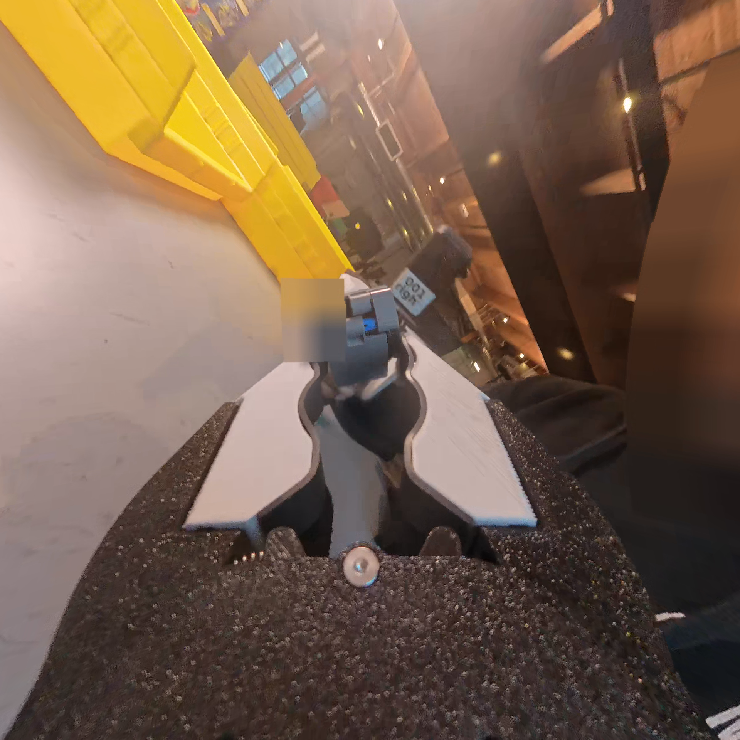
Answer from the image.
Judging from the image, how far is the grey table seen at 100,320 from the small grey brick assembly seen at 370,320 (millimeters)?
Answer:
I'd say 142 mm.
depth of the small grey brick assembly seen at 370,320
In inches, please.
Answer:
It's 4.7 in away.
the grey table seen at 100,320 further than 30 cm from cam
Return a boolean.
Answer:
False
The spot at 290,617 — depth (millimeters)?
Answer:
The depth is 46 mm.
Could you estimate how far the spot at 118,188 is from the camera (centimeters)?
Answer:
Approximately 23.7 cm.
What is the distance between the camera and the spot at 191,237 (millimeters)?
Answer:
Its depth is about 302 mm.
